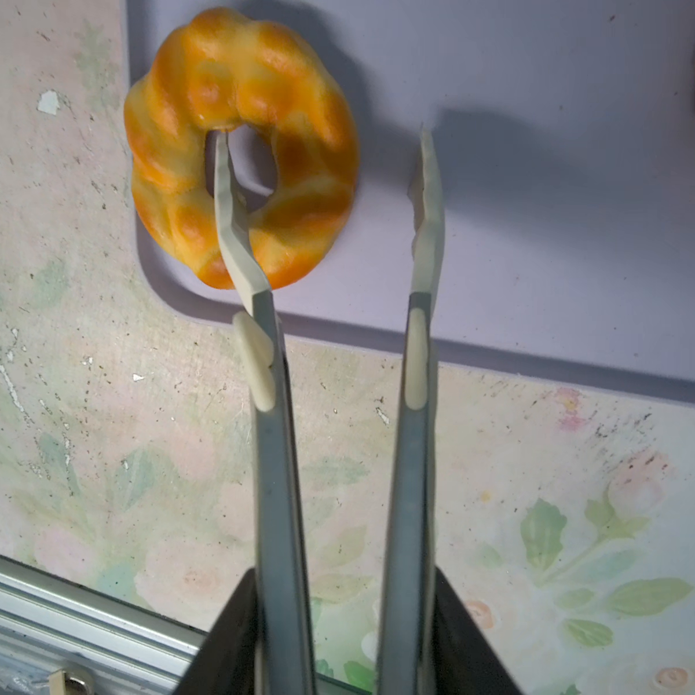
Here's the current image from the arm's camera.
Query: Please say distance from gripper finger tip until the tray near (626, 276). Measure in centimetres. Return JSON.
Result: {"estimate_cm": 19.5}
